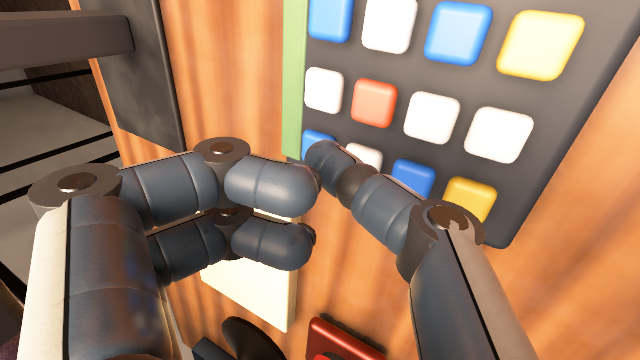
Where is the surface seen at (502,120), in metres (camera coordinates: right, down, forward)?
(0.094, -0.031, 0.154)

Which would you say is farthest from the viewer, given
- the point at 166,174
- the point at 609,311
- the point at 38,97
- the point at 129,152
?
the point at 38,97

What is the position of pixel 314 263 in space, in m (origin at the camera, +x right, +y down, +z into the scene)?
(-0.006, 0.096, 0.342)

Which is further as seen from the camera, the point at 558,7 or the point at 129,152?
the point at 129,152

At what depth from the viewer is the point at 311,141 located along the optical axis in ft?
0.725

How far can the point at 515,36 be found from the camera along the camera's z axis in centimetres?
13.6

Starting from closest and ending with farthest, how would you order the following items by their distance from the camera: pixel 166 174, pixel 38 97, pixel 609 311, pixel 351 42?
pixel 166 174, pixel 351 42, pixel 609 311, pixel 38 97

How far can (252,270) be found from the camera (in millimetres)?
370

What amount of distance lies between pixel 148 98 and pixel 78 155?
178.9 cm

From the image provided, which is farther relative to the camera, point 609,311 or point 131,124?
point 131,124

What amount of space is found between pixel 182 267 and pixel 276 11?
20.5 centimetres

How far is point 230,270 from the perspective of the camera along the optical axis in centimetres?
39.9

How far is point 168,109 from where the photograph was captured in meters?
0.332

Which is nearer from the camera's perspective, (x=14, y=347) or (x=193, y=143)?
(x=193, y=143)

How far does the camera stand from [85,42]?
269mm

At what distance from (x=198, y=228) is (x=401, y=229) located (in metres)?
0.061

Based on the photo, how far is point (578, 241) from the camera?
0.636 ft

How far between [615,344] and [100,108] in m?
2.479

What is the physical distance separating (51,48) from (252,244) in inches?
11.33

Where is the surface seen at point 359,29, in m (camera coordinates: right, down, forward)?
(0.023, -0.089, 0.178)

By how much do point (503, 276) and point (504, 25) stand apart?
0.595ft

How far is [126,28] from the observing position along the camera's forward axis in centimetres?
29.4

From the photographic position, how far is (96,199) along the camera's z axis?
0.063 m
